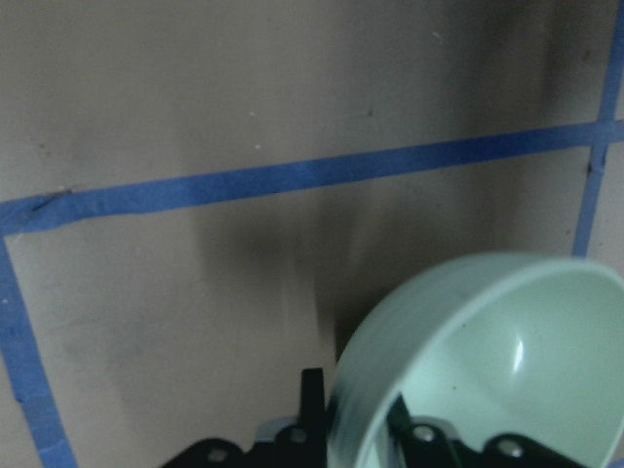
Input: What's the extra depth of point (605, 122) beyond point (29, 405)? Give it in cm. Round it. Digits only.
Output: 5
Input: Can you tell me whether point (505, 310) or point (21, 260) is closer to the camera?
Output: point (21, 260)
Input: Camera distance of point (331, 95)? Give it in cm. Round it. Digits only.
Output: 15
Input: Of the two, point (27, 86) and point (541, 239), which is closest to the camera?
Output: point (27, 86)
